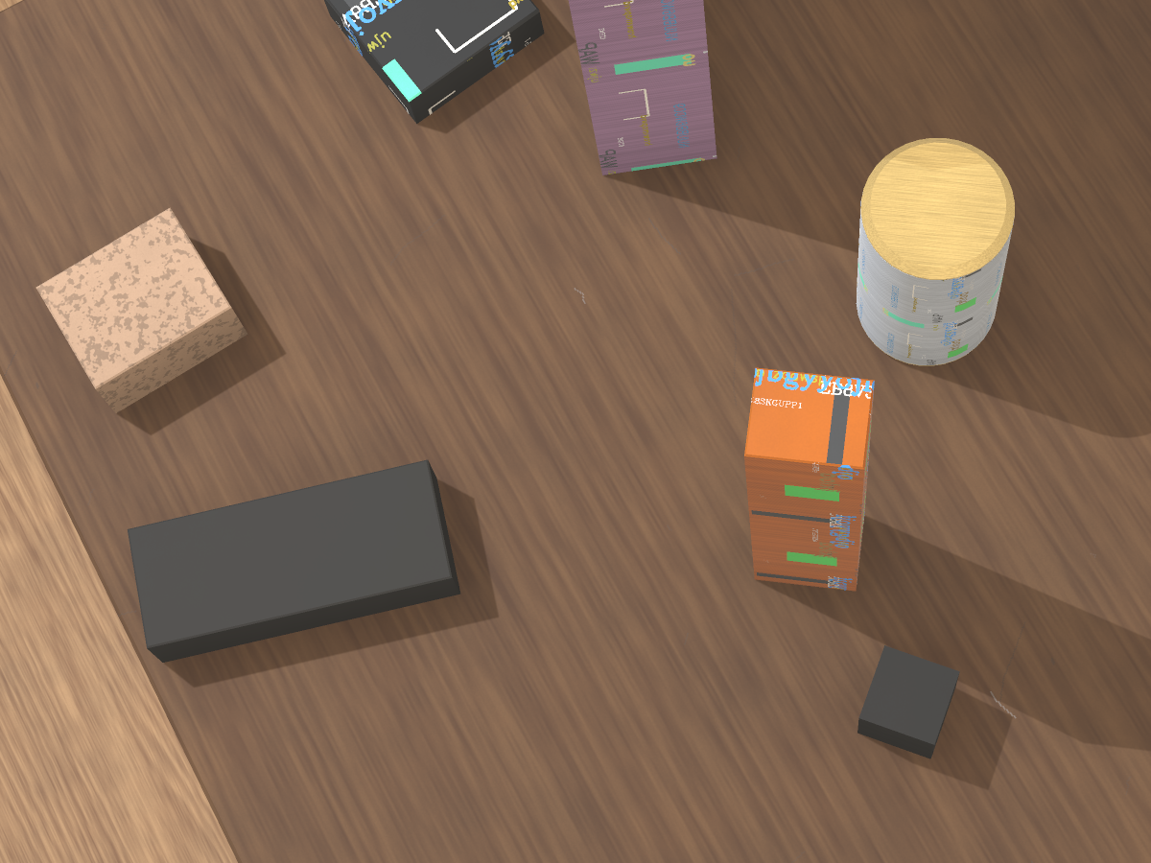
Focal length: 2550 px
In this image, the depth of the cube at (x=907, y=702) is roughly 44.2 inches.
The depth of the point at (x=822, y=359) is 47.7 inches.
From where the picture was taken, the can at (x=932, y=250) is about 43.0 inches away.
From where the picture was taken, the box at (x=293, y=562) is about 46.1 inches away.
The point at (x=267, y=722) is at a depth of 46.5 inches.
The z-distance from the camera to the point at (x=507, y=50) is 49.7 inches.
